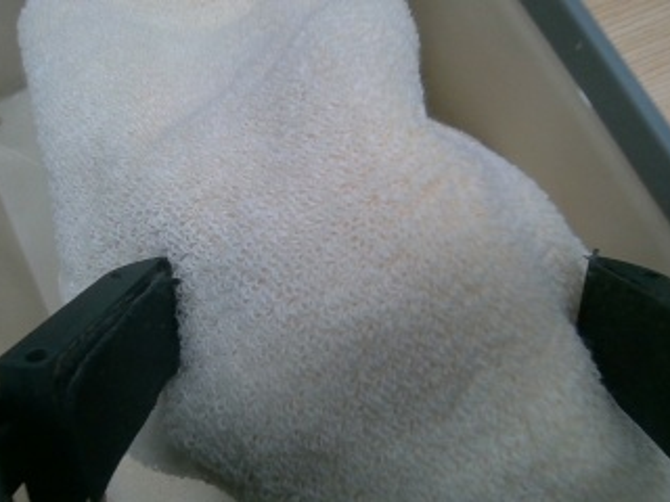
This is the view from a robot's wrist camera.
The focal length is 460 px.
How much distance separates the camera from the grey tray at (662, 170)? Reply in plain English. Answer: The distance between the lens and the grey tray at (662, 170) is 0.110 meters.
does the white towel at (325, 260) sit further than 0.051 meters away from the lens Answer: Yes
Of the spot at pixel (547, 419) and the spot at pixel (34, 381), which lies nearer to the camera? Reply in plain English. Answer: When the spot at pixel (547, 419) and the spot at pixel (34, 381) are compared by distance to the camera, the closer is the spot at pixel (34, 381).
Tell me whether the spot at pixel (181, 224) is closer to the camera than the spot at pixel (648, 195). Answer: Yes
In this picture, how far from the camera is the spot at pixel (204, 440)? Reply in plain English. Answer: The camera is separated from the spot at pixel (204, 440) by 0.084 meters.
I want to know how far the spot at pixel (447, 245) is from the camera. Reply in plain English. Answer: The camera sees the spot at pixel (447, 245) at a depth of 0.085 meters.
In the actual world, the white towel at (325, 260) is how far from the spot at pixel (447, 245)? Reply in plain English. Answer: As the crow flies, the white towel at (325, 260) to the spot at pixel (447, 245) is 0.023 meters.
